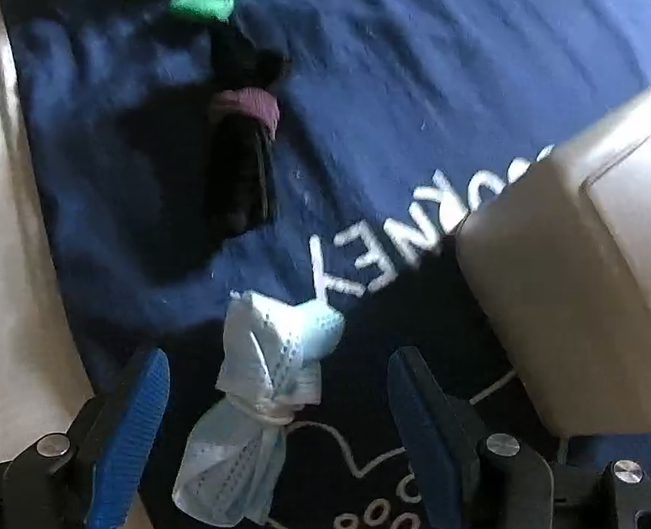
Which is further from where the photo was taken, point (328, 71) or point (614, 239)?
point (328, 71)

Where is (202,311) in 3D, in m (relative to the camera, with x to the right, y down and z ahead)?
(-0.042, 0.017, 0.154)

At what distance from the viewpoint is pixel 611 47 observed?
0.719ft

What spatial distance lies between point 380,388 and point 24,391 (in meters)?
0.133

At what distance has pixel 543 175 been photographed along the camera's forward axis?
120mm

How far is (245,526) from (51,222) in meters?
0.134

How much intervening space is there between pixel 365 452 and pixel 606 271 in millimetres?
98

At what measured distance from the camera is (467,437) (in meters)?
0.083

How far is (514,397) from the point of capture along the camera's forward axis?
16.0 centimetres

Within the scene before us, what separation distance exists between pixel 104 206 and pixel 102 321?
44 mm

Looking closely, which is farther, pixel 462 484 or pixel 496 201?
pixel 496 201

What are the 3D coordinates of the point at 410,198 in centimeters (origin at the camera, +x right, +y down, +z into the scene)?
(3.3, -2.6, 17.5)

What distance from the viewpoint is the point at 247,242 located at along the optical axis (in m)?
0.162

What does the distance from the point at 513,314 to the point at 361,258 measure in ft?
0.193

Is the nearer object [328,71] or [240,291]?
[240,291]

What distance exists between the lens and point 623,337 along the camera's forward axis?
11.1cm

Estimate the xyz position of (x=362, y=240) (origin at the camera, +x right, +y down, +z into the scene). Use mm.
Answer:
(14, -9, 168)

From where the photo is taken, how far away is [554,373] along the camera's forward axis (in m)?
0.142

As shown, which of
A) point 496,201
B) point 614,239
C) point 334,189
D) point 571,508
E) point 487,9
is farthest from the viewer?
point 487,9

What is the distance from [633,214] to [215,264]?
0.139m

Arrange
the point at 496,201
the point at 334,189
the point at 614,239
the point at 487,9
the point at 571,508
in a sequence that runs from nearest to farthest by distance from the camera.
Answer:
the point at 571,508, the point at 614,239, the point at 496,201, the point at 334,189, the point at 487,9

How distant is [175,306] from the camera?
15.2cm

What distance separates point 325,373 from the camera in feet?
0.509
